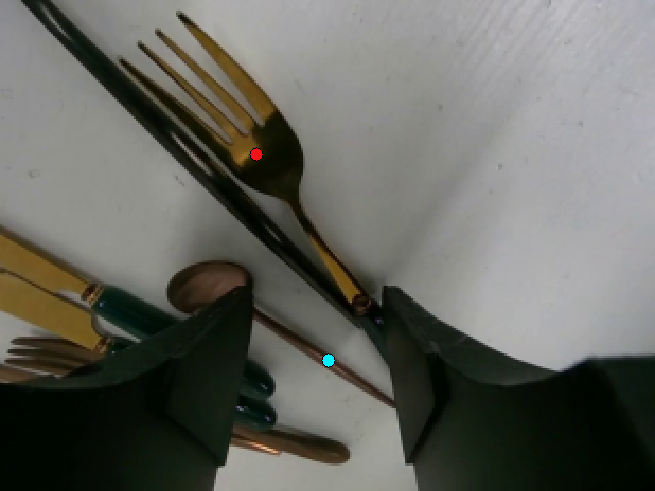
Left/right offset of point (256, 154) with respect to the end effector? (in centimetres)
Left 1.6cm.
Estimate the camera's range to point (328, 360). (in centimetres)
17.2cm.
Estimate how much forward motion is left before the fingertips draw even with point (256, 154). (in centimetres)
1.7cm.
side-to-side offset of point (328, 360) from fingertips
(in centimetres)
Right 0.5cm.
